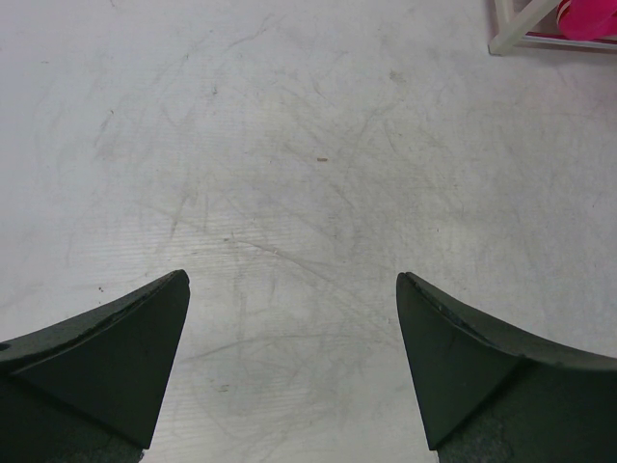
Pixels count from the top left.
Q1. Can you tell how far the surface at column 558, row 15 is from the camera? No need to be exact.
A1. 40 centimeters from the camera.

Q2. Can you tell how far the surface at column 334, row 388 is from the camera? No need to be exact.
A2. 35 centimeters from the camera.

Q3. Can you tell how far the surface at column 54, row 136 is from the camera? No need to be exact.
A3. 33 centimeters from the camera.

